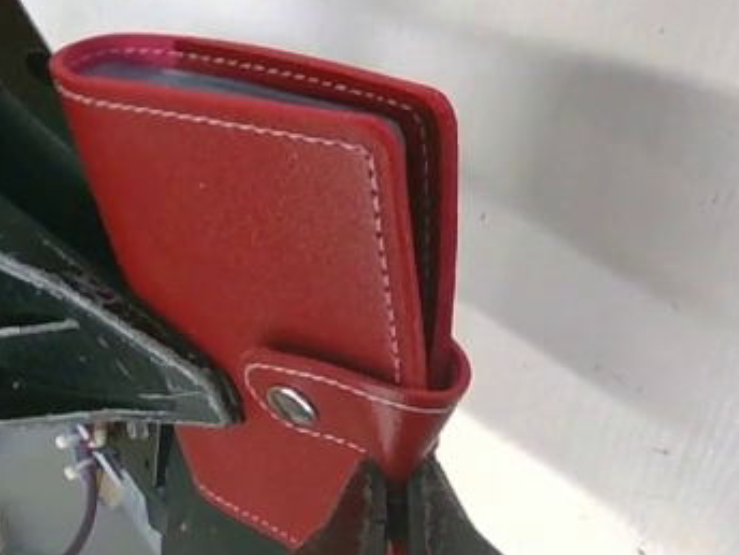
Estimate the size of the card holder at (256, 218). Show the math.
Real size ≈ 7.6 cm
Edges: (235, 44), (383, 471)
Size in the image = sqrt((383 - 235)^2 + (471 - 44)^2) = 452 px
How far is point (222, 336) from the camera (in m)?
0.149
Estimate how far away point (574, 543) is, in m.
0.237
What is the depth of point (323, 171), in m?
0.116
